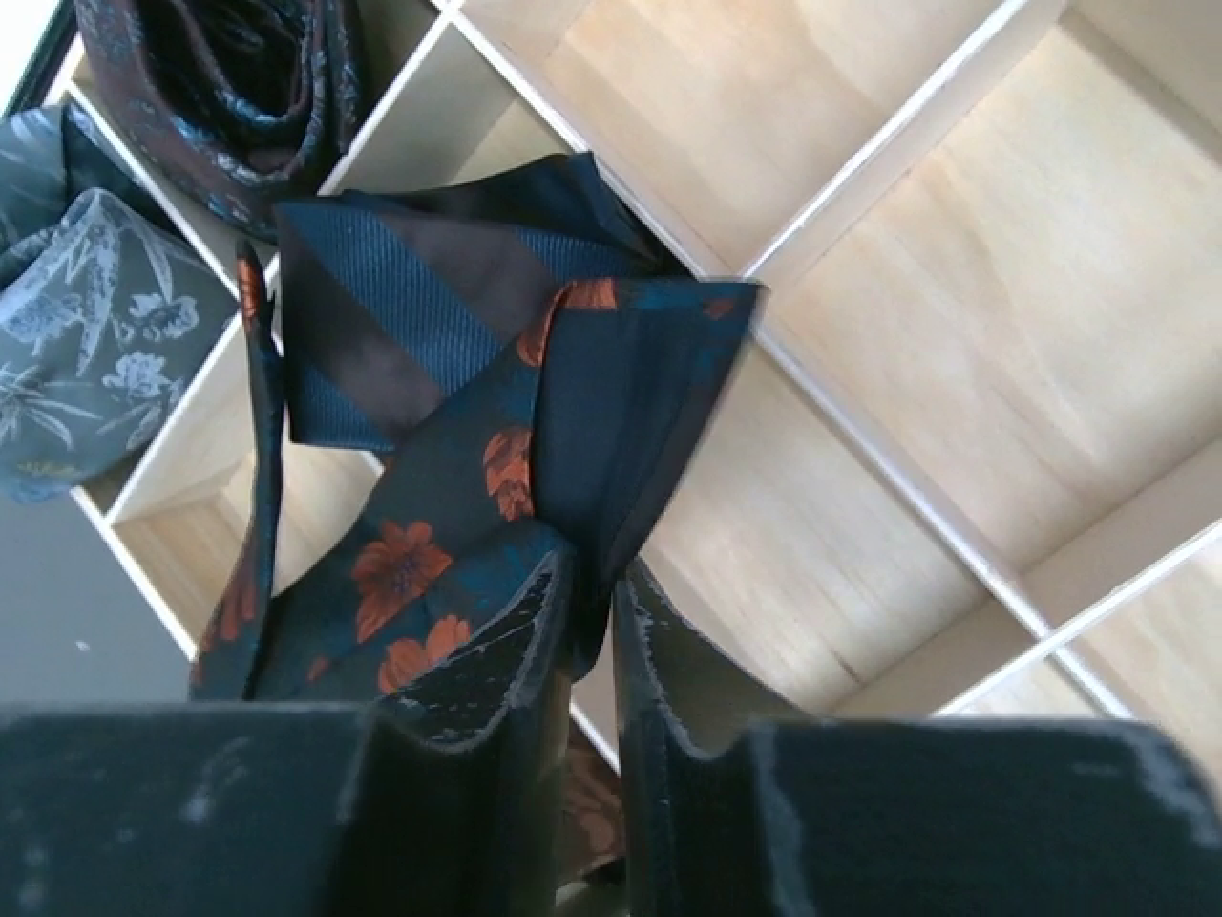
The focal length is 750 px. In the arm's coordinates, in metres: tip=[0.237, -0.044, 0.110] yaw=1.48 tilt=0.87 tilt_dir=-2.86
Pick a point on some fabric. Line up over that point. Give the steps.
Fabric: at (214, 94)
Going straight down, the gripper lands at: (592, 566)
Offset right in the picture ≈ -0.127 m
Offset up in the picture ≈ 0.118 m
Picture right, in the arm's axes = (cos(yaw), sin(yaw)) = (cos(1.48), sin(1.48)) = (0.091, 0.996)
Picture up, in the arm's axes = (-sin(yaw), cos(yaw)) = (-0.996, 0.091)
Move = offset right · picture right + offset up · picture up = -0.127 · (0.091, 0.996) + 0.118 · (-0.996, 0.091) = (-0.129, -0.116) m
New position = tip + move = (0.237, -0.044) + (-0.129, -0.116) = (0.108, -0.160) m
Distance to move = √((-0.129)² + (-0.116)²) = 0.173 m
Lined up already (within 0.02 m)? 0.173 ≥ 0.02, so no
